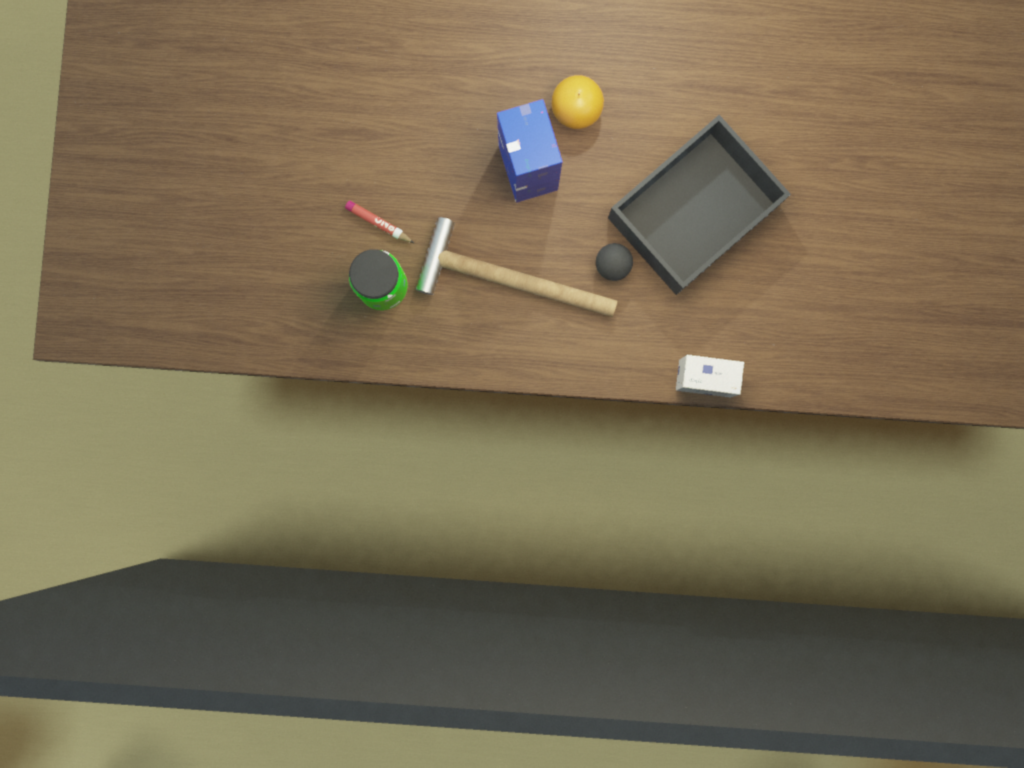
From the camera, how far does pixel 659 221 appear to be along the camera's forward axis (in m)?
1.741

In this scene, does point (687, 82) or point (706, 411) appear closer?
point (687, 82)

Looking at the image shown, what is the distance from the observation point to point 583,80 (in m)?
1.695

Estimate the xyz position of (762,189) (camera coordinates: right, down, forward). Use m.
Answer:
(0.366, -0.284, 1.737)

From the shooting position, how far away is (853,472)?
248.5 centimetres

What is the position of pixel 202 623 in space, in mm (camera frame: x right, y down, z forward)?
(-422, 326, 1620)

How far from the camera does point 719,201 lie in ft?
5.719

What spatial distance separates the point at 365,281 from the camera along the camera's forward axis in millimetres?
1623

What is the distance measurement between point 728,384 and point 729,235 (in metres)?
0.236

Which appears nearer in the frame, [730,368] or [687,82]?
[730,368]

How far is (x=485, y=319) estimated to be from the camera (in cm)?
173.5

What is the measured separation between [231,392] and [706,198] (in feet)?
3.912

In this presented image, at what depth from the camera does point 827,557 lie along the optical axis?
2473 millimetres

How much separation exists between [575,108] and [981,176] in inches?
23.99

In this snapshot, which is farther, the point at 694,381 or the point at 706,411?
the point at 706,411

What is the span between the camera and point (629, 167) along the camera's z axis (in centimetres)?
175.0

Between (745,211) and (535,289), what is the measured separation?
331mm
